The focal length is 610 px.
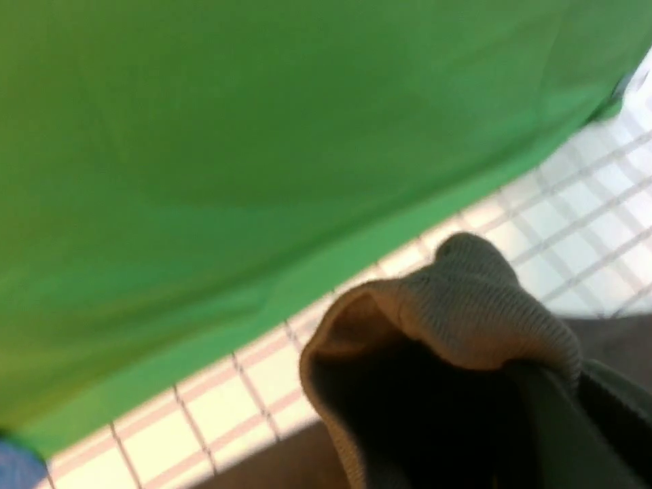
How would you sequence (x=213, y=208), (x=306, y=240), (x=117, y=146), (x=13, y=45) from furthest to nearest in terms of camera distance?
1. (x=306, y=240)
2. (x=213, y=208)
3. (x=117, y=146)
4. (x=13, y=45)

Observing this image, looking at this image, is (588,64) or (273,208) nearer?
(273,208)

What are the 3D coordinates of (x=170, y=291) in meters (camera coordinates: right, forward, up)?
(-0.097, 0.382, -0.030)

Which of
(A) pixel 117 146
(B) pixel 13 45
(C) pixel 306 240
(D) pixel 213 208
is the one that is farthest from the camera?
(C) pixel 306 240

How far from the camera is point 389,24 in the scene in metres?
0.307

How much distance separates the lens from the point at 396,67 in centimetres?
33.5

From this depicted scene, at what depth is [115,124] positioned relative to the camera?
262 mm

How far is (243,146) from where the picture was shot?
1.040 feet

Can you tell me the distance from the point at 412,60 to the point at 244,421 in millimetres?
274

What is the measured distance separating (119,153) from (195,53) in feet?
0.189

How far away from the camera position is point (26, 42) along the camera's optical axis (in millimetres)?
215

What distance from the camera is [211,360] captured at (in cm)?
45.6

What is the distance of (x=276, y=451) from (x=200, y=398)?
2.66 inches

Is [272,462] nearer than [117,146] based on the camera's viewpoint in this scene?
No

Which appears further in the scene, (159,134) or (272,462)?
(272,462)

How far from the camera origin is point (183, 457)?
16.72 inches

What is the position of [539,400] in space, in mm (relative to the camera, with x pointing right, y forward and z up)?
(35, 101, -25)

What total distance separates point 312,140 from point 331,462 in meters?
0.229

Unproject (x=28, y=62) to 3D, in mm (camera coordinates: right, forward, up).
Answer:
(-107, 221, 66)

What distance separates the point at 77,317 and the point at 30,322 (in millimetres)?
26

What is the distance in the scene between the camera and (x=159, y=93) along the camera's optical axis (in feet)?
0.860

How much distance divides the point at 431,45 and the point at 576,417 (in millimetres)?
279

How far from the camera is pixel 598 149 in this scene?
0.628m
